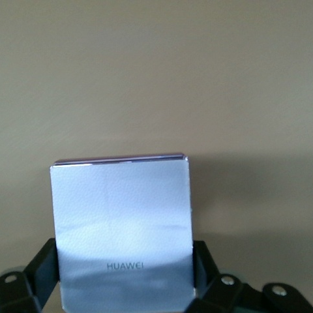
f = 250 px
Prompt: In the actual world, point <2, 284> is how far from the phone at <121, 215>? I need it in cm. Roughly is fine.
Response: approx. 6 cm

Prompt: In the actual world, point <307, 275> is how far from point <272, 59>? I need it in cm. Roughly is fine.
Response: approx. 14 cm

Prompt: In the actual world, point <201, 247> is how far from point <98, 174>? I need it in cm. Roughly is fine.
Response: approx. 7 cm

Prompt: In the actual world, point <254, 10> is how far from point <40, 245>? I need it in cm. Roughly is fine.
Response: approx. 21 cm

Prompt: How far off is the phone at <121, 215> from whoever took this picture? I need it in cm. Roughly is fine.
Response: approx. 13 cm

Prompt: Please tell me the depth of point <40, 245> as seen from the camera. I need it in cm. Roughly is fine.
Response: approx. 17 cm

